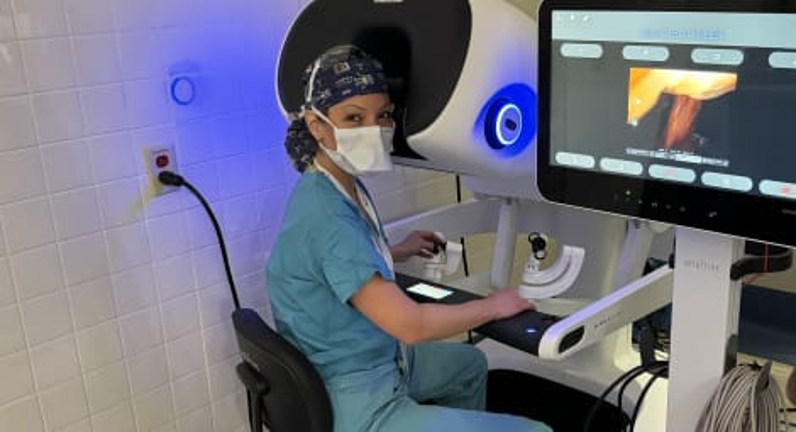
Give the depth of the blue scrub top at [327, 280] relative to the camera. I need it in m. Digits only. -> 3.091
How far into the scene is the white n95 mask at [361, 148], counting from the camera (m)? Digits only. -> 3.120
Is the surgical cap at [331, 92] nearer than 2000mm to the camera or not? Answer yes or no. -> no
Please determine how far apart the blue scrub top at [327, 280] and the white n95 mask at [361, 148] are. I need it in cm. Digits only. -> 34.6
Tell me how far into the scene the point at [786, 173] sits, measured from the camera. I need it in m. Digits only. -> 2.406
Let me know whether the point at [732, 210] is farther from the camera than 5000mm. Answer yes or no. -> no
